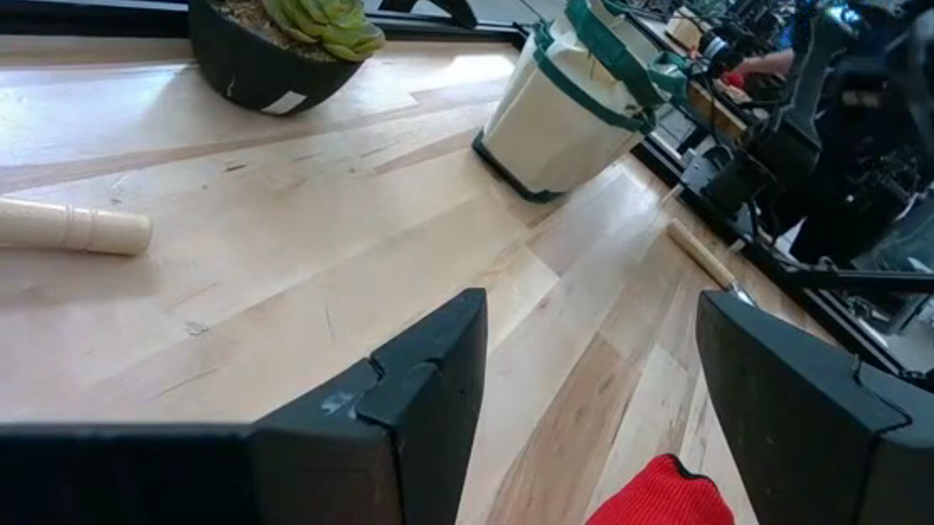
On which side of the pale wooden handle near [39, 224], right or left as the camera sees it, should a brace go so it doesn't tip when the gripper pulls it sideways? Format: JSON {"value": "right"}
Relative to the pale wooden handle, is steering to the right a move toward or away from it? Format: JSON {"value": "away from"}
